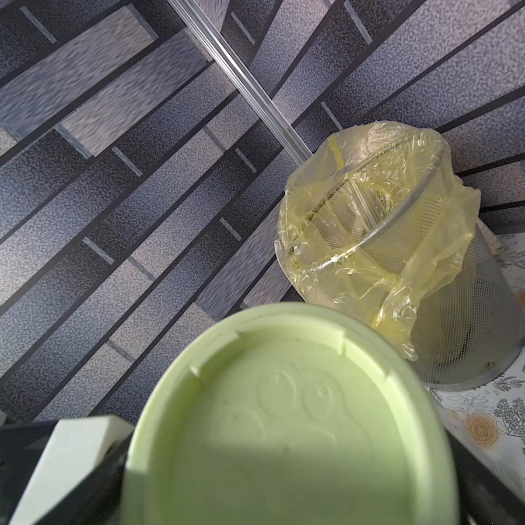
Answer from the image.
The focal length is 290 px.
> Horizontal alignment with the green lid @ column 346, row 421 requires moving which way, left or right? Use a full sentence.
To bring the tool in line with the green lid, nudge it right.
> As the gripper's camera sees it, which way, up or down, to aim at the green lid? Use a full sentence.
To face the green lid head-on, the arm should shift in its camera frame up.
